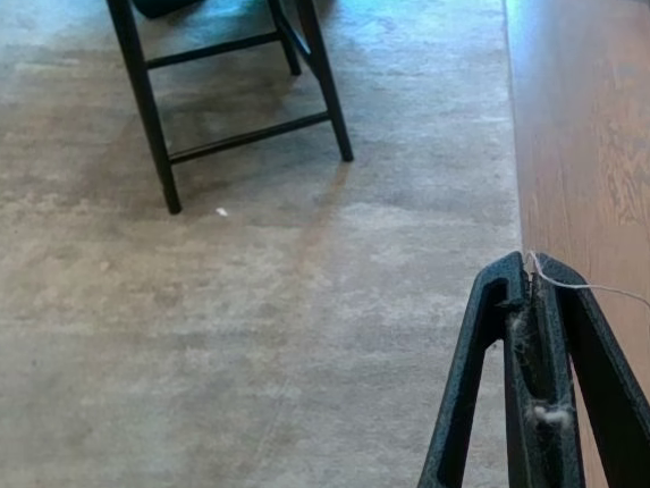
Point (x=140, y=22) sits 222 centimetres from the camera.
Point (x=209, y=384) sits 137 centimetres from the camera.
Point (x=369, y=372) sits 134 centimetres from the camera.
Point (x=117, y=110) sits 196 centimetres from the camera.
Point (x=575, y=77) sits 187 centimetres from the camera.
